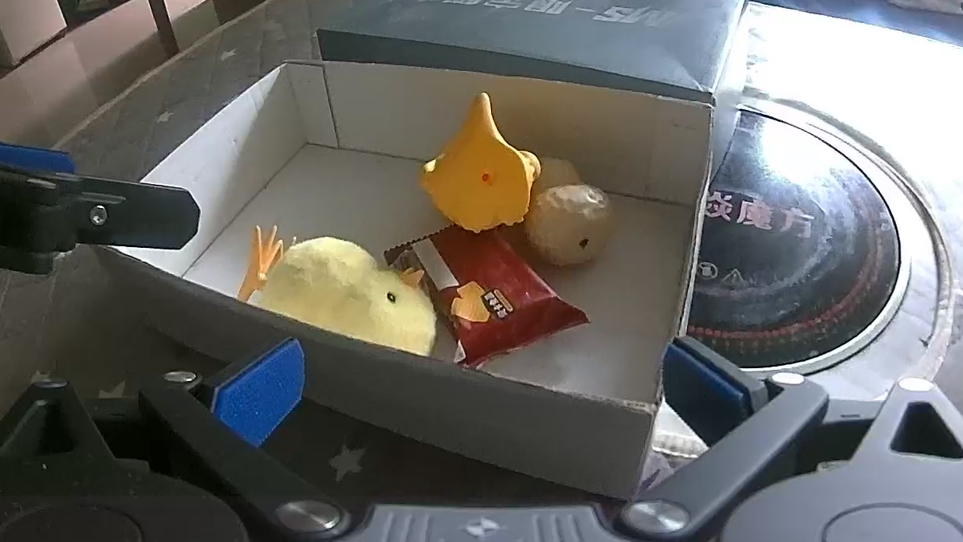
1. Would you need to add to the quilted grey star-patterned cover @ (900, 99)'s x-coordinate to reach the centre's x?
no
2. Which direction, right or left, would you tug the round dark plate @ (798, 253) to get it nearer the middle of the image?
left
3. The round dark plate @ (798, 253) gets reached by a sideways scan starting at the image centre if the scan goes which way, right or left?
right
